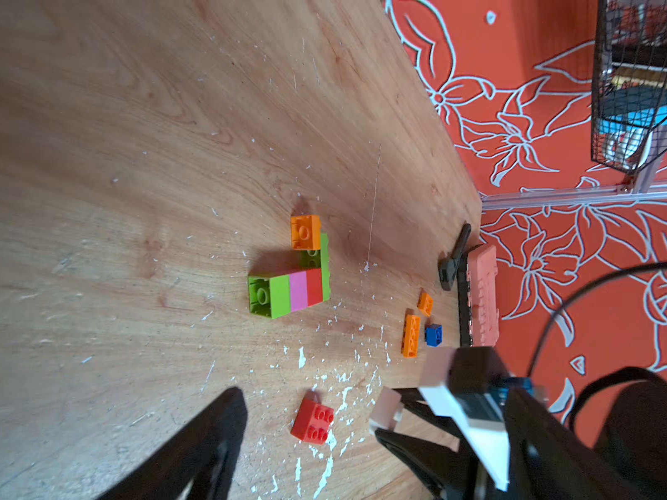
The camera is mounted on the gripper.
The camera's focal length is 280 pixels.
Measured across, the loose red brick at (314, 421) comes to 4cm.
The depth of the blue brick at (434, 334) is 53cm.
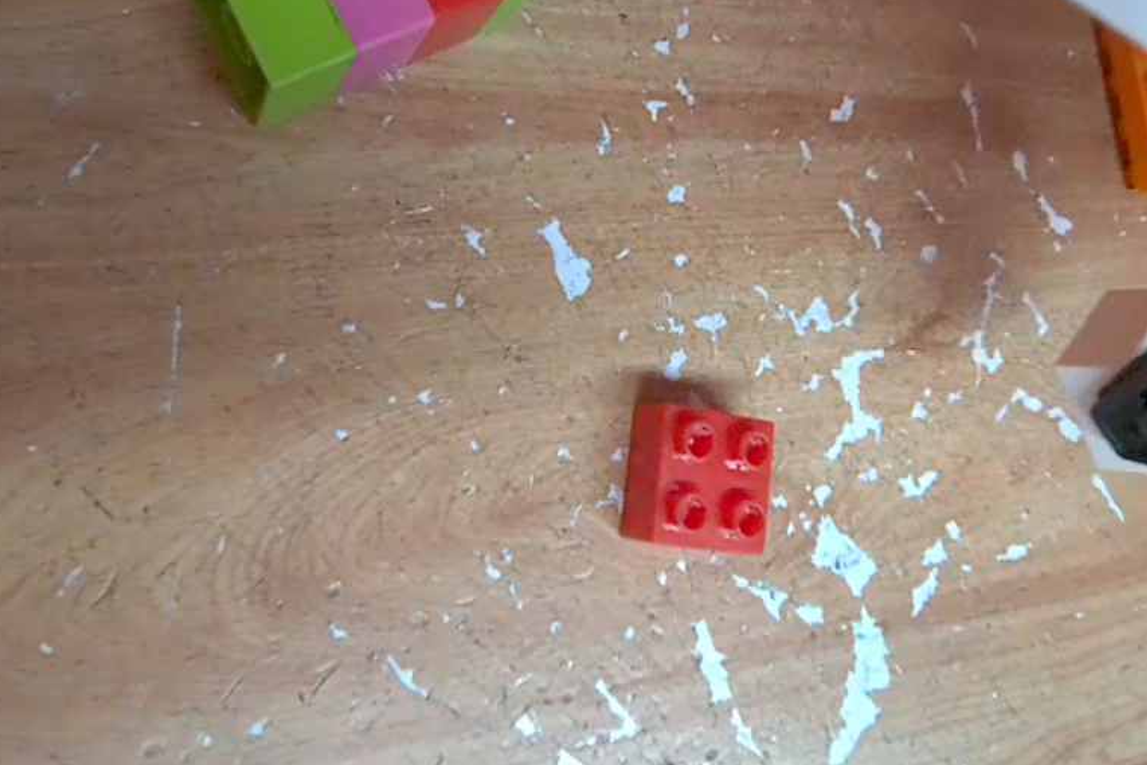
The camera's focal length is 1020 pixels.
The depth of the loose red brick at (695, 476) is 25cm.
